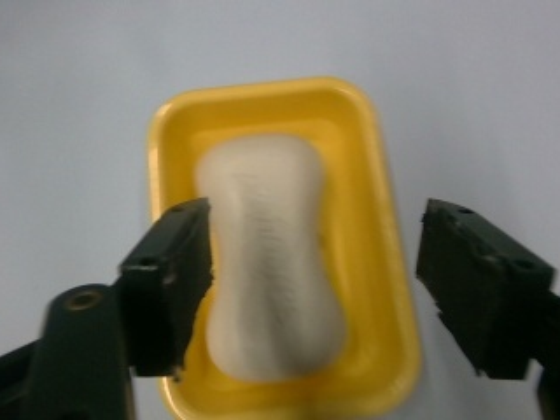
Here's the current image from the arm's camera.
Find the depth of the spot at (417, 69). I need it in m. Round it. 0.20
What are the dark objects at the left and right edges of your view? They are the black fingers of your gripper.
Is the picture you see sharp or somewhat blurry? Somewhat blurry
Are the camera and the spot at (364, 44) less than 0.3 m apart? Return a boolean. true
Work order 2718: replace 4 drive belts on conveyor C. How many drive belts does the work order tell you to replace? 4 drive belts
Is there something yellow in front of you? Yes, there is something yellow in view.
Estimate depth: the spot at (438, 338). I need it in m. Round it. 0.17
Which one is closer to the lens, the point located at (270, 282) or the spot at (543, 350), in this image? spot at (543, 350)
